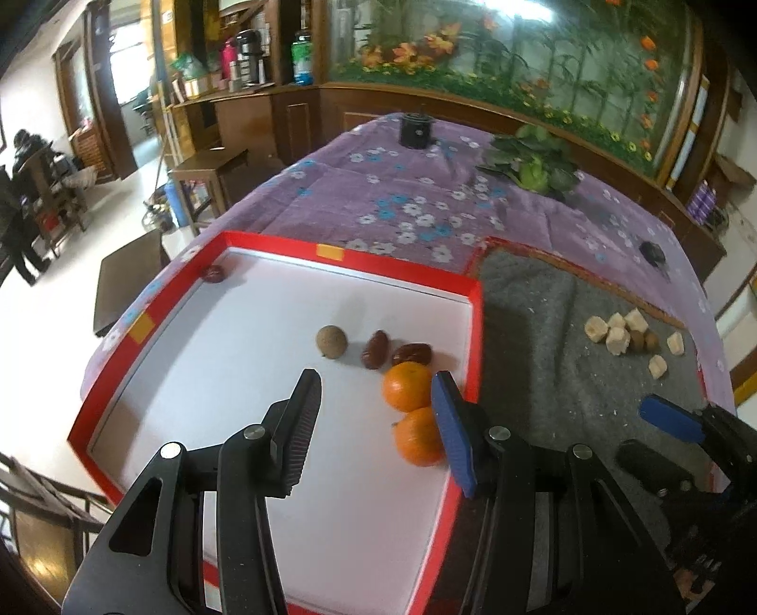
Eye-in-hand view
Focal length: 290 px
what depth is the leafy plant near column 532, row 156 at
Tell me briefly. Approximately 364mm.
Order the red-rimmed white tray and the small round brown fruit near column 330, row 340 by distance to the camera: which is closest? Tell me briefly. Pretty sure it's the red-rimmed white tray.
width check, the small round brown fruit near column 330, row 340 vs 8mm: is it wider Yep
